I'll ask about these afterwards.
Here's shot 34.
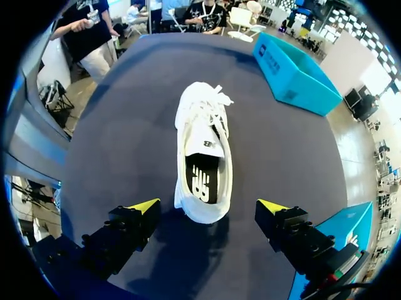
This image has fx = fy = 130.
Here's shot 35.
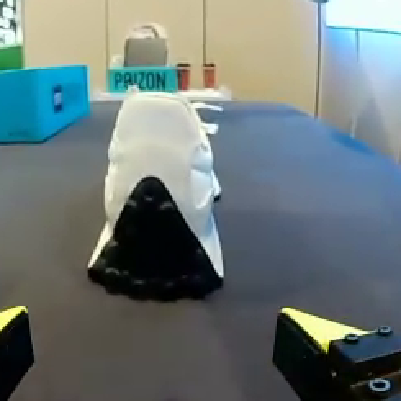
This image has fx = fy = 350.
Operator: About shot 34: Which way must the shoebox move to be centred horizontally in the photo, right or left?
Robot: left
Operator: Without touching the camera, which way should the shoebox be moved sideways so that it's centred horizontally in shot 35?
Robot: right
